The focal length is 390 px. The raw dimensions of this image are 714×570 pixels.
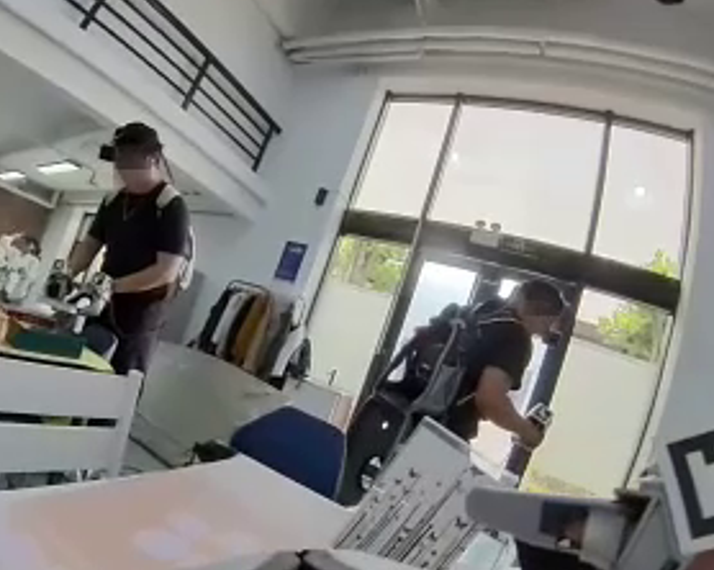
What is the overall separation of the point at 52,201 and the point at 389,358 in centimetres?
638.6

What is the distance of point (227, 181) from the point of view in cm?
417.4

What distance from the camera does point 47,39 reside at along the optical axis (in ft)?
7.123

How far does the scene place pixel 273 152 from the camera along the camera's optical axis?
4.970m

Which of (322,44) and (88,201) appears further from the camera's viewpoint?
(88,201)

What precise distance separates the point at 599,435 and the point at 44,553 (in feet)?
12.867

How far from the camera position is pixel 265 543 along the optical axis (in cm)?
47.4

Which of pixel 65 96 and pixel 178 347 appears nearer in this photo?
pixel 65 96

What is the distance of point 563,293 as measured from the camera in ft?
11.664

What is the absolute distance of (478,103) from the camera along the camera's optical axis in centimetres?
452.5

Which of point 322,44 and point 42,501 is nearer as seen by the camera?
point 42,501

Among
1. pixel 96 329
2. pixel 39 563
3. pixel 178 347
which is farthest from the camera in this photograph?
pixel 178 347

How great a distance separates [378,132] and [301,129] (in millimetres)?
969

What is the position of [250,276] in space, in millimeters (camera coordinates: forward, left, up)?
(4470, 1241, 128)

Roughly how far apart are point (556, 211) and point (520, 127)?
113.3 cm

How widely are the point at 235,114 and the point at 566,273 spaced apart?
12.951ft

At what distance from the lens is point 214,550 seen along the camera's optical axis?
0.403 m

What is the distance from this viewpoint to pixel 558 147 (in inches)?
159.73

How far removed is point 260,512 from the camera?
569mm

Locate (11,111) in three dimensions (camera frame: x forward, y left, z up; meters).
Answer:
(3.133, 3.531, 2.060)

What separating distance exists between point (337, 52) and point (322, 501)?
5244mm

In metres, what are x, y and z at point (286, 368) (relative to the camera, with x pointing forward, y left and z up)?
(3.557, 0.664, -0.782)

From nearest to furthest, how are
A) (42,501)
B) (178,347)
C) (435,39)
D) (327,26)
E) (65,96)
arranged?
(42,501)
(65,96)
(178,347)
(435,39)
(327,26)
